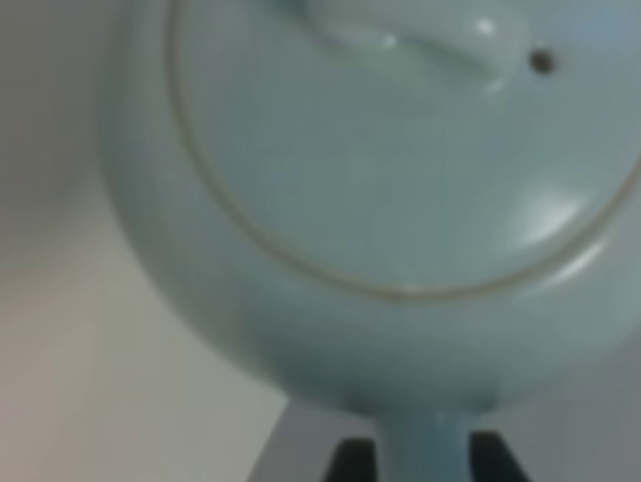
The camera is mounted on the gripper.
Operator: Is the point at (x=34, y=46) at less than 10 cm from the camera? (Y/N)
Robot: N
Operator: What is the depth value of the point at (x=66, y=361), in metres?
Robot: The point at (x=66, y=361) sits about 0.238 m away.
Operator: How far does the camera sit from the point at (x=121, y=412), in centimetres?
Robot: It's 26.4 cm away.
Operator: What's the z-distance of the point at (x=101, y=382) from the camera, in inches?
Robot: The point at (x=101, y=382) sits about 9.9 in away.
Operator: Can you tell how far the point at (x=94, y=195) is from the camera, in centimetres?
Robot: Estimated at 21.6 cm.
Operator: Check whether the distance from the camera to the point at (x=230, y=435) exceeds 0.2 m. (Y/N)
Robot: Y
